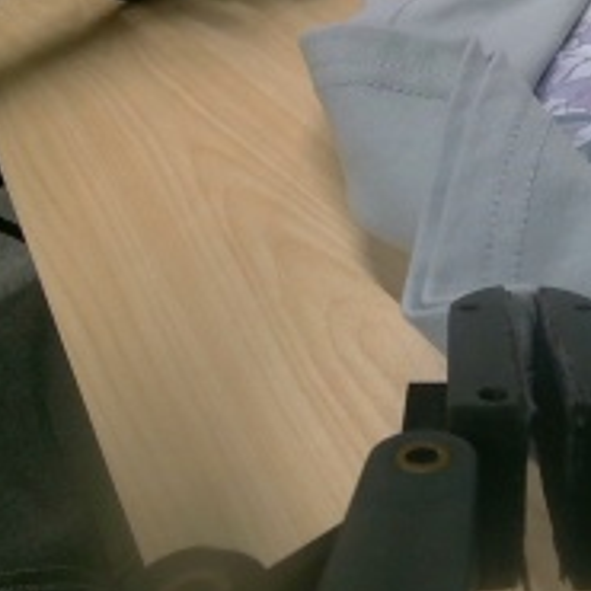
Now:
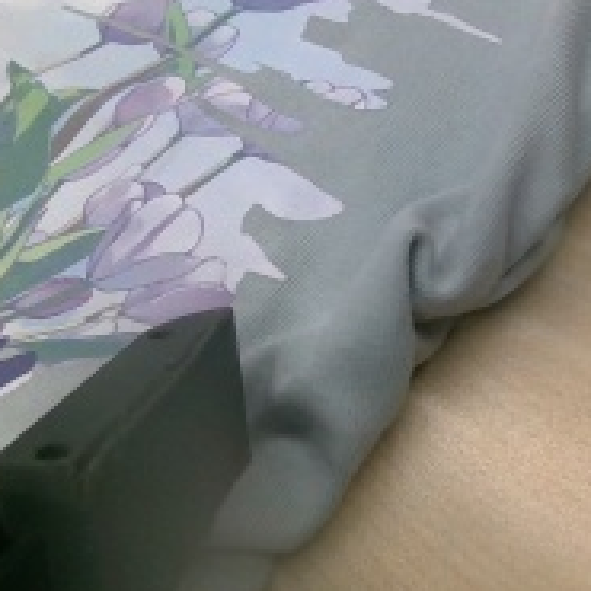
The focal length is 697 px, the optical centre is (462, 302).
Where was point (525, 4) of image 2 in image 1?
out of view
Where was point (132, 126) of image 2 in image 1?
out of view
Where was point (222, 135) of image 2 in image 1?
out of view
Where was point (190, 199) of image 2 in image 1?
out of view
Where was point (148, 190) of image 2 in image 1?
out of view
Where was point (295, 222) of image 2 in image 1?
out of view
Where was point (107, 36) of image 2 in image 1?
out of view
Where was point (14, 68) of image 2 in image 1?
out of view
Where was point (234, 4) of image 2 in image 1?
out of view
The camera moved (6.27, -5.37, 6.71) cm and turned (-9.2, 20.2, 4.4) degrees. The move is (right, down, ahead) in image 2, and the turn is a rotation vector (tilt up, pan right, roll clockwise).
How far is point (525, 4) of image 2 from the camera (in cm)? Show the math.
Match in image 1: out of view, so can't triangulate
Estimated depth ≈ 14.8 cm
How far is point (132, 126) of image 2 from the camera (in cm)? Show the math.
Match in image 1: out of view, so can't triangulate
Estimated depth ≈ 13.1 cm
